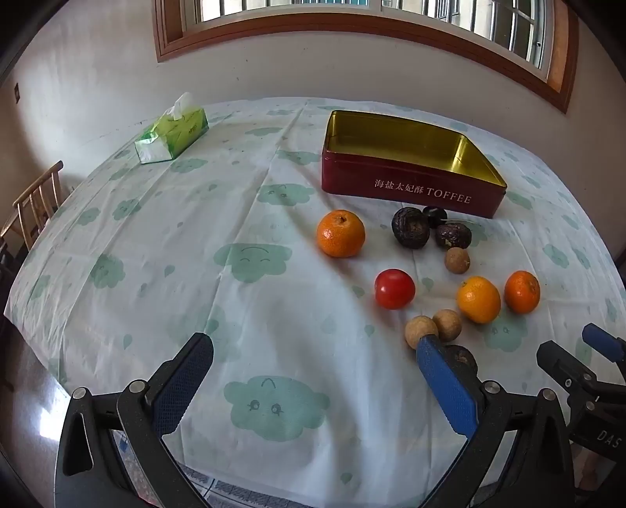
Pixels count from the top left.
Between pixel x=267, y=433 and pixel x=357, y=102, which is at greater depth? Answer in a sentence. -> That's pixel x=357, y=102.
am i right that pixel x=121, y=190 is further from camera than pixel x=519, y=275
True or false? -> true
Pixel x=379, y=63 is further than pixel x=214, y=183 by how much (millimeters)? Answer in a sentence. -> Pixel x=379, y=63 is 229 mm farther back.
What depth does the camera see pixel x=131, y=242 at (millimeters)? Answer in a sentence. -> It's 222 mm away.
Length of the straight line joining pixel x=214, y=183 and pixel x=131, y=242 (millimeters)? Tell me briefly. -> approx 131 mm
Estimate how far pixel x=519, y=275 lies from pixel x=121, y=190 in the physical scene. Report lengths in millimeters. Answer in a sentence. -> It's about 553 mm.
